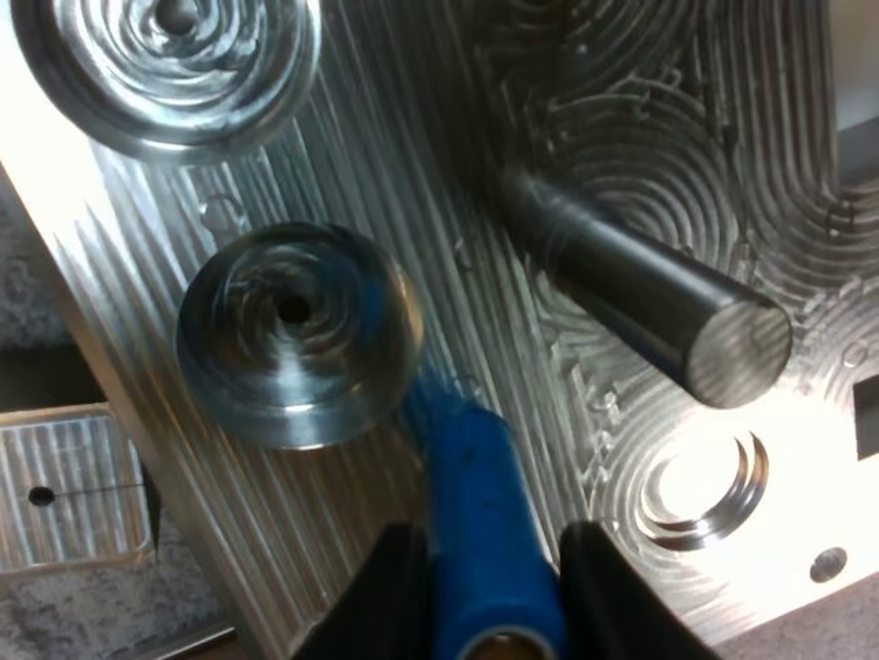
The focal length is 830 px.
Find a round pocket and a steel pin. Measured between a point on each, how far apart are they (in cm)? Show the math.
Round pocket: pixel (297, 330), depth ~ 14.6 cm
Steel pin: pixel (644, 296), depth ~ 12.4 cm
Difference in the image plane ~ 5.6 cm
Depth difference = 14.6 - 12.4 = 2.2 cm
Straight-line distance = sqrt(difference in the image plane**2 + depth difference**2) = sqrt(5.6**2 + 2.2**2) = 6.0 cm
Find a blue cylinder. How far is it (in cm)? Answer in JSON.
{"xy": [473, 481], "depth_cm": 11.7}
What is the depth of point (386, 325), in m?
0.146
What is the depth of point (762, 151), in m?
0.151
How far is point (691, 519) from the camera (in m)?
0.183
